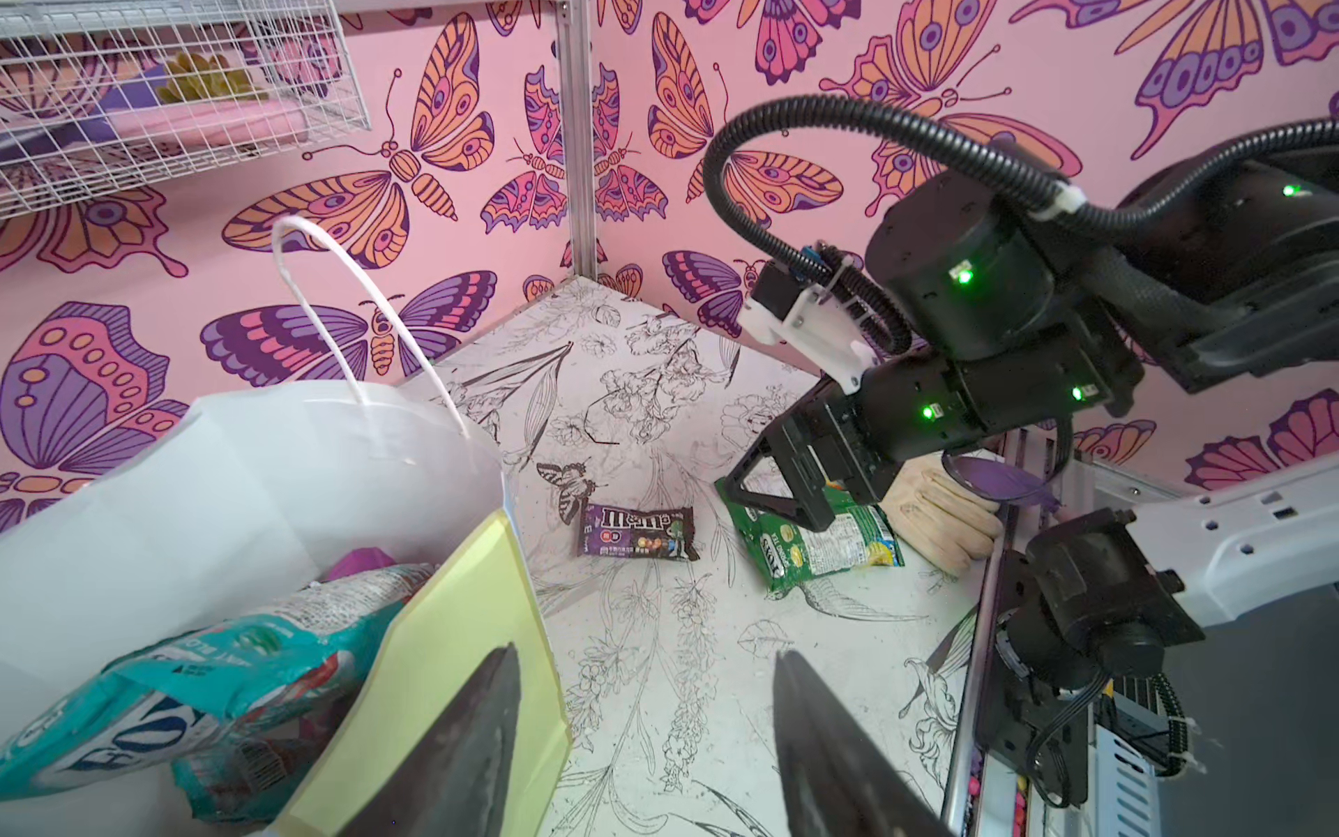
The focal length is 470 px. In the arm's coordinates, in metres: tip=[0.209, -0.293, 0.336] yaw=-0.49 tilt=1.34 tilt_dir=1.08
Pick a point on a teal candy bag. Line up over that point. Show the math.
Teal candy bag: at (234, 678)
Where the gripper would land: below the picture
Gap right in the picture ≈ -0.139 m
Gap up in the picture ≈ 0.027 m
Picture right, in the arm's axes = (cos(yaw), sin(yaw)) = (cos(-0.49), sin(-0.49)) = (0.882, -0.471)
Picture up, in the arm's axes = (-sin(yaw), cos(yaw)) = (0.471, 0.882)
Move = gap right × picture right + gap up × picture up = -0.139 × (0.882, -0.471) + 0.027 × (0.471, 0.882) = (-0.110, 0.089) m
Target = tip + move = (0.209, -0.293) + (-0.110, 0.089) = (0.099, -0.204) m
Distance to move = √((-0.110)² + 0.089²) = 0.141 m
Lined up before the move (within 0.02 m)? 0.141 ≥ 0.02, so no
